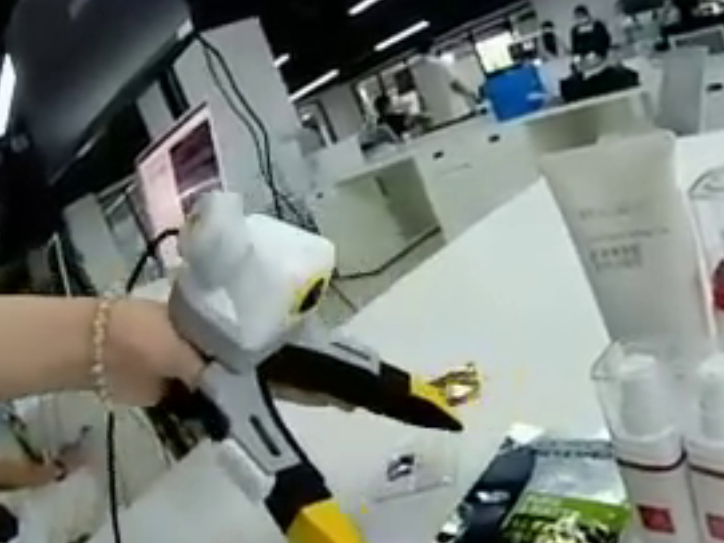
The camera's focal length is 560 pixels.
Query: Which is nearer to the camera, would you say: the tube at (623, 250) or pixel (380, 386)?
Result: The tube at (623, 250).
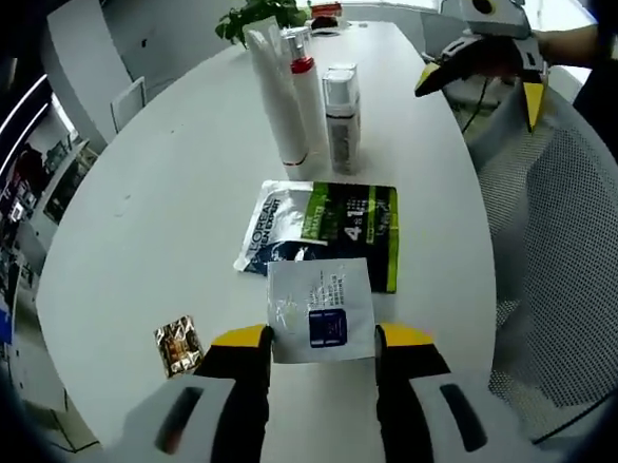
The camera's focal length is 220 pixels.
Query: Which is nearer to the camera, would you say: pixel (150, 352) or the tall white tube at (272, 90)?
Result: The tall white tube at (272, 90).
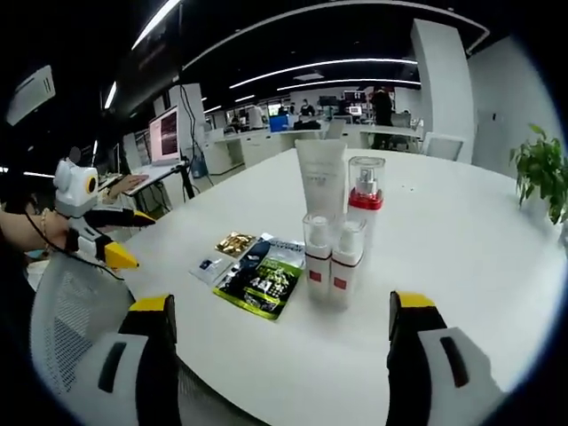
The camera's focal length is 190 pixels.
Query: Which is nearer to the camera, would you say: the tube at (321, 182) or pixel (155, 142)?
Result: The tube at (321, 182).
